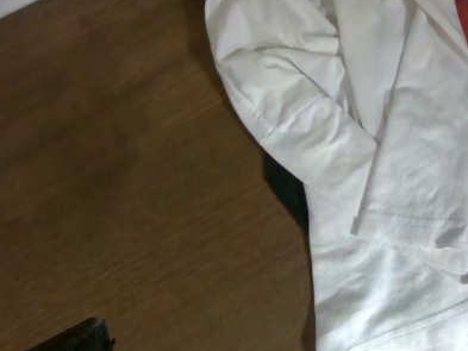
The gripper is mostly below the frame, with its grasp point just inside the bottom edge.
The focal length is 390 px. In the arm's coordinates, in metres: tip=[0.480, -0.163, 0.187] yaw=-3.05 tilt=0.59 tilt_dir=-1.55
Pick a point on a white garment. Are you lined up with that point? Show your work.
White garment: at (347, 67)
Going straight down, the gripper lands at: (280, 286)
Offset right in the image ≈ 0.043 m
Offset up in the image ≈ 0.153 m
Image right, in the arm's axes = (cos(yaw), sin(yaw)) = (cos(-3.05), sin(-3.05)) = (-0.996, -0.091)
Image up, in the arm's axes = (-sin(yaw), cos(yaw)) = (0.091, -0.996)
Move = offset right × image right + offset up × image up = 0.043 × (-0.996, -0.091) + 0.153 × (0.091, -0.996) = (-0.029, -0.156) m
Target = tip + move = (0.480, -0.163) + (-0.029, -0.156) = (0.451, -0.319) m
Distance to move = √((-0.029)² + (-0.156)²) = 0.159 m
Lined up (within 0.02 m)? 0.159 ≥ 0.02, so no
